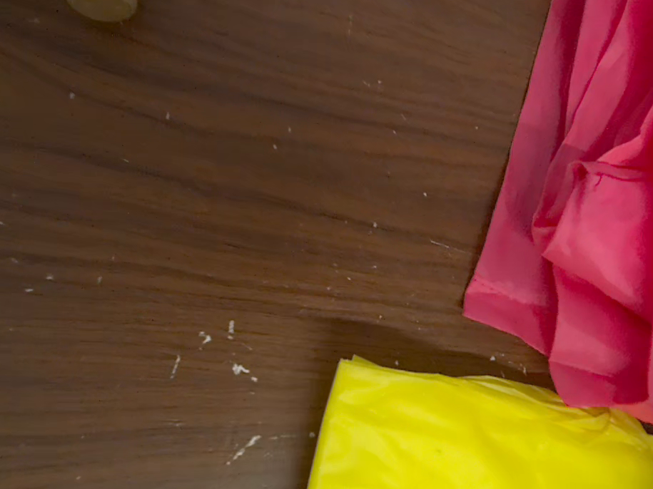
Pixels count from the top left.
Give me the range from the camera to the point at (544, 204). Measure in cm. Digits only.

23.0

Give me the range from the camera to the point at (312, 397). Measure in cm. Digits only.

22.7

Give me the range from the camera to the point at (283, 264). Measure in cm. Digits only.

23.0

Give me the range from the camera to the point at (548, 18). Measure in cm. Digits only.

25.7

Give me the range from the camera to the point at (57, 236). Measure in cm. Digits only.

22.1

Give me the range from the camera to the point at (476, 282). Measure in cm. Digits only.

23.9

